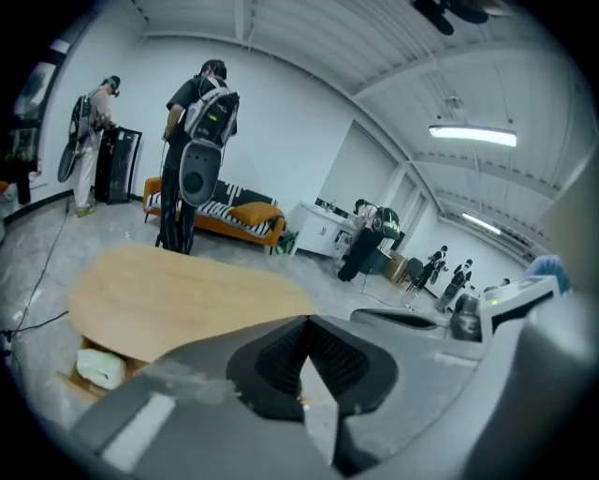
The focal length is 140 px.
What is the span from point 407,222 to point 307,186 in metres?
3.067

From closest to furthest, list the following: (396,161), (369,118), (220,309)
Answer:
1. (220,309)
2. (369,118)
3. (396,161)

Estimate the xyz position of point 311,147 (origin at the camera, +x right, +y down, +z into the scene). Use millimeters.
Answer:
(133, -1386, 1822)

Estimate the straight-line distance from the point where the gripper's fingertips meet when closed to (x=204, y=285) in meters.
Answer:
0.510

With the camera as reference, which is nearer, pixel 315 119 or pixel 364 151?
pixel 315 119

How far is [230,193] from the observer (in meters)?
1.724

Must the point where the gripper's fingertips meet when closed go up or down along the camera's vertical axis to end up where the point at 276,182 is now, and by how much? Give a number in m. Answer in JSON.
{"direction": "up", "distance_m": 0.924}

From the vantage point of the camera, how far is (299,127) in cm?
164.1

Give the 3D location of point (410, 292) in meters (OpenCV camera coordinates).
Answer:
(2.443, 1.131, 2.626)

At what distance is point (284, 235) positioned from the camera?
2.300 metres

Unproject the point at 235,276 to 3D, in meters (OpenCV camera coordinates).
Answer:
(-0.289, 0.144, 0.570)

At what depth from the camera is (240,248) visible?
1600 mm

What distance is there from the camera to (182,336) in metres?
0.267

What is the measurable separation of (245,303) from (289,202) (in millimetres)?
1829

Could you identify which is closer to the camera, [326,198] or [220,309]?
[220,309]

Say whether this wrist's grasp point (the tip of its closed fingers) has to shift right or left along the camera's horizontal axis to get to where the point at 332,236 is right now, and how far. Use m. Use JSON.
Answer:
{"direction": "right", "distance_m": 0.450}

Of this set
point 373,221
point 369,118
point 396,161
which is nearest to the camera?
point 373,221

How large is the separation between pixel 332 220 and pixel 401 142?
6.716 feet

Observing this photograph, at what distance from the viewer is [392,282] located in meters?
2.772

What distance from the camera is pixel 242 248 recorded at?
1625 mm

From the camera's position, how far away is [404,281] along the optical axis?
10.542 ft

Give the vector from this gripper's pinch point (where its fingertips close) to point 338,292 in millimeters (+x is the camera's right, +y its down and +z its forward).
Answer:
(431, 554, 1516)

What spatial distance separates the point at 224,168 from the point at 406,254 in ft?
15.613

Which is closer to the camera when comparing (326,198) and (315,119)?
(315,119)

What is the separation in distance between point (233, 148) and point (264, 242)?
1321mm

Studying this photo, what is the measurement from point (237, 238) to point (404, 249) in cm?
413.9

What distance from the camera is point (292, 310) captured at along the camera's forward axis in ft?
1.777
